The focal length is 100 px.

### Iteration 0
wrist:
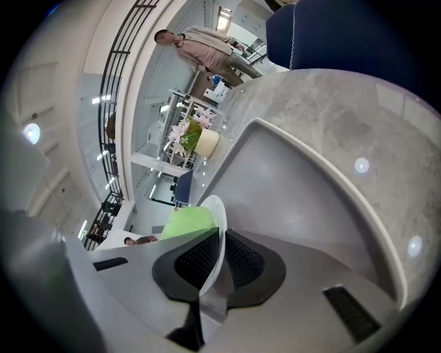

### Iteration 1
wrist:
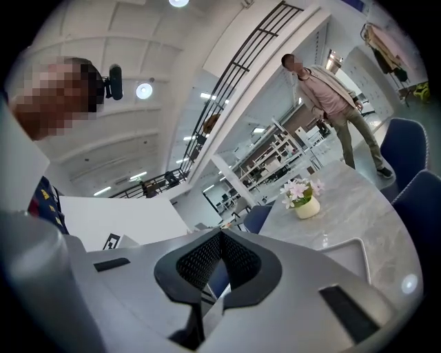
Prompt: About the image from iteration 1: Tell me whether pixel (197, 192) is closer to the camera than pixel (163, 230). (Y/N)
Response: N

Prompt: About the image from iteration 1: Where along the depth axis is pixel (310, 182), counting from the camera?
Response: Seen from the camera, pixel (310, 182) lies at a depth of 41.0cm.

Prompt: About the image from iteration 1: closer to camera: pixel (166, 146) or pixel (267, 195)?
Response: In the depth comparison of pixel (166, 146) and pixel (267, 195), the closer one is pixel (267, 195).

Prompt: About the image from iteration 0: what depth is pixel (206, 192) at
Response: Pixel (206, 192) appears at a camera distance of 28.1cm.

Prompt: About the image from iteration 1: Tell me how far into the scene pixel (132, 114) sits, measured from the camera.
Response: The z-distance from the camera to pixel (132, 114) is 333.1cm.

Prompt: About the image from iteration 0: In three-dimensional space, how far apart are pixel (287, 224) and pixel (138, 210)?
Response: Measured point to point, pixel (287, 224) and pixel (138, 210) are 601.4cm apart.

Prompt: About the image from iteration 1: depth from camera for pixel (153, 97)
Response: Seen from the camera, pixel (153, 97) lies at a depth of 339.6cm.

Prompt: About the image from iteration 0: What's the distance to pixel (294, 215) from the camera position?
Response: The depth of pixel (294, 215) is 8.2cm.

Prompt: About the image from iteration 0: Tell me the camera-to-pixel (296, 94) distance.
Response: Along the camera's viewing axis, pixel (296, 94) is 11.8cm out.

